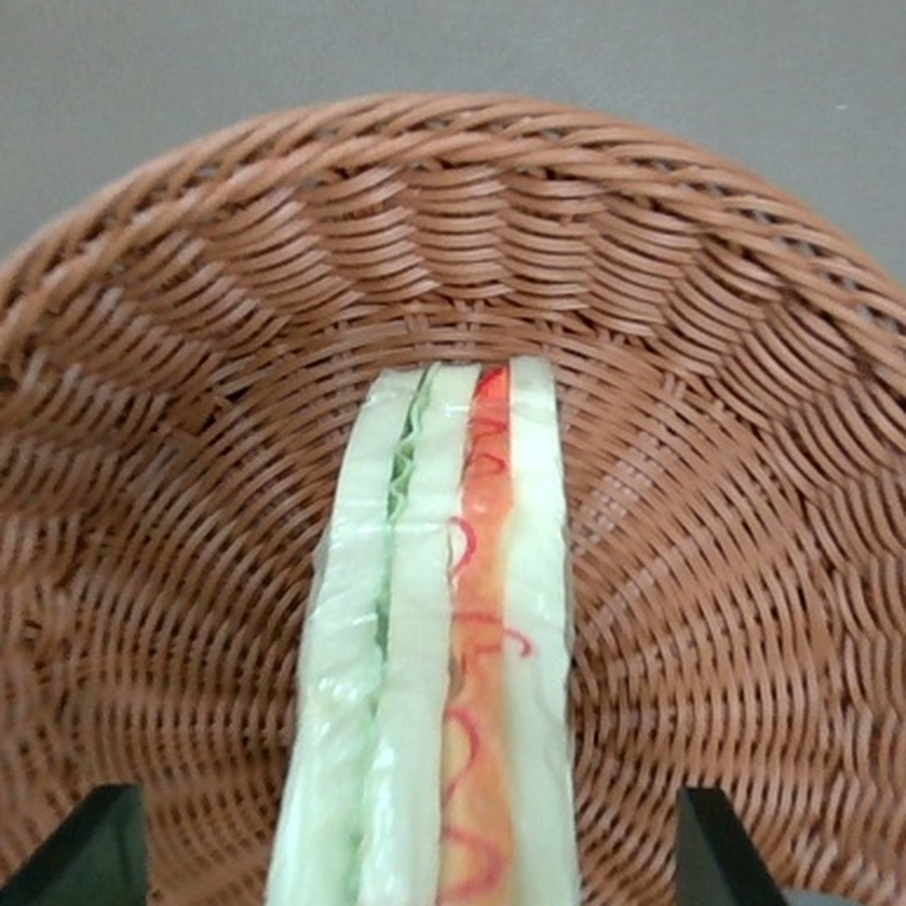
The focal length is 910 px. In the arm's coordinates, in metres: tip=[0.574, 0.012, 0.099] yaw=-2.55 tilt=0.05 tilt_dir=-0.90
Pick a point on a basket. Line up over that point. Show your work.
Basket: pixel (83, 522)
Spot straight below the gripper: (417, 801)
Gap right in the image ≈ -0.097 m
Gap up in the image ≈ 0.040 m
Image right, in the arm's axes = (cos(yaw), sin(yaw)) = (cos(-2.55), sin(-2.55)) = (-0.830, -0.558)
Image up, in the arm's axes = (-sin(yaw), cos(yaw)) = (0.558, -0.830)
Move = gap right × image right + gap up × image up = -0.097 × (-0.830, -0.558) + 0.040 × (0.558, -0.830) = (0.103, 0.021) m
Target = tip + move = (0.574, 0.012) + (0.103, 0.021) = (0.677, 0.033) m
Length of the move = √(0.103² + 0.021²) = 0.105 m
Lined up to begin with (within 0.02 m)? 0.105 ≥ 0.02, so no
